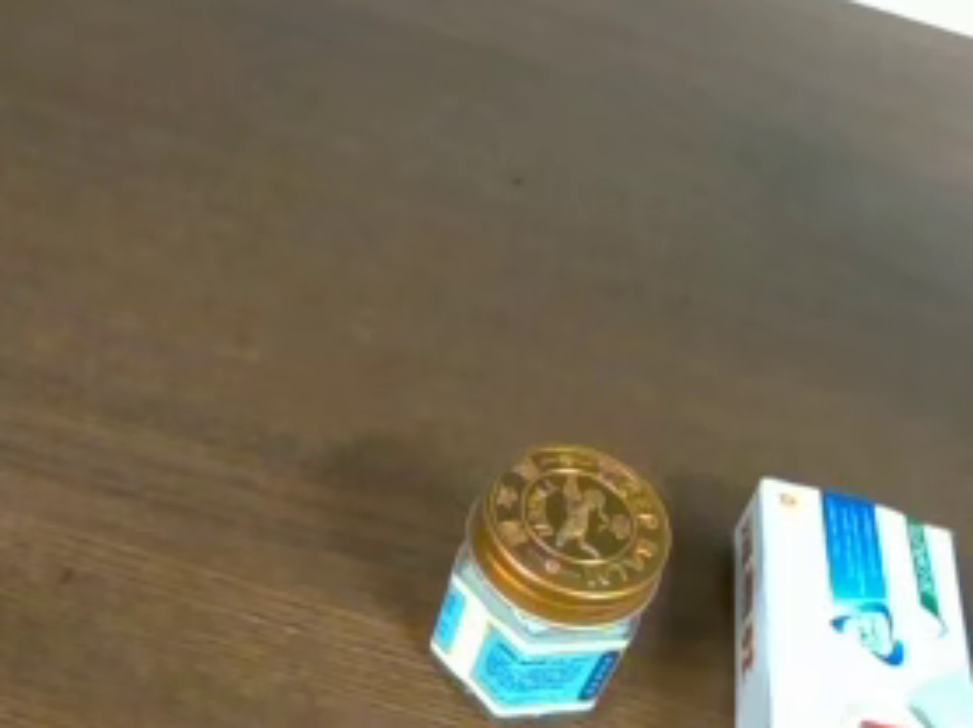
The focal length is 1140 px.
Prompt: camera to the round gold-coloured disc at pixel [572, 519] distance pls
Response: Approximately 8.8 in.

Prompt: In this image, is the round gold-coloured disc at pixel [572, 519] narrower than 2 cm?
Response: No.

